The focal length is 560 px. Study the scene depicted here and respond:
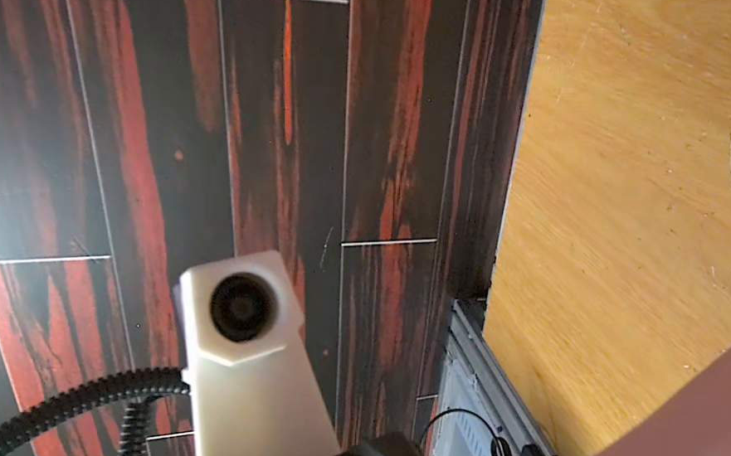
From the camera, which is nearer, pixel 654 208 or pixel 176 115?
pixel 654 208

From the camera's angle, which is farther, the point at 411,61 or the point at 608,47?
the point at 411,61

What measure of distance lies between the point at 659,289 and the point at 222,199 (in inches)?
15.88

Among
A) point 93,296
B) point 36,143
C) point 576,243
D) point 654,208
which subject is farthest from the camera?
point 93,296

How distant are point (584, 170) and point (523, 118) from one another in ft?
0.340

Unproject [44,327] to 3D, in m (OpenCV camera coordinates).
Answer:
(-0.315, 0.096, 0.579)

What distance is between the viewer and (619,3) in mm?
386

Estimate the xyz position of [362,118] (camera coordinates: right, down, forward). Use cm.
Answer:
(0.1, -9.9, 56.8)

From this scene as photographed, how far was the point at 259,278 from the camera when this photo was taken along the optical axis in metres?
0.187

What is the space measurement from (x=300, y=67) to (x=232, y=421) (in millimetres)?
401

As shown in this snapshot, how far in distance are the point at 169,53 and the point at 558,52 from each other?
0.327m

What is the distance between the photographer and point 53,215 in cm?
53.8

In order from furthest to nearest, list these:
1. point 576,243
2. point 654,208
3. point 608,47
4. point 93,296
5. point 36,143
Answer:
point 93,296 > point 36,143 > point 576,243 > point 608,47 > point 654,208

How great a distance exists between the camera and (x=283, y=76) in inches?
21.10

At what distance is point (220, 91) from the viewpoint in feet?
1.734

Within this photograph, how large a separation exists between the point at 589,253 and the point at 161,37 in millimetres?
389

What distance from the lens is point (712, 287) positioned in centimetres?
30.4

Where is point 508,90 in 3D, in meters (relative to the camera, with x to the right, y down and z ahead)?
(0.154, -0.133, 0.592)

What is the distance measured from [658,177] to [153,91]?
415mm

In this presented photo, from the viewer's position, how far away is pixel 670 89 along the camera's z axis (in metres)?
0.339

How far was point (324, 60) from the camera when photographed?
538 millimetres

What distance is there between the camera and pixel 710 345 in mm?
305

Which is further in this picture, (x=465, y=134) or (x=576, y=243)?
(x=465, y=134)
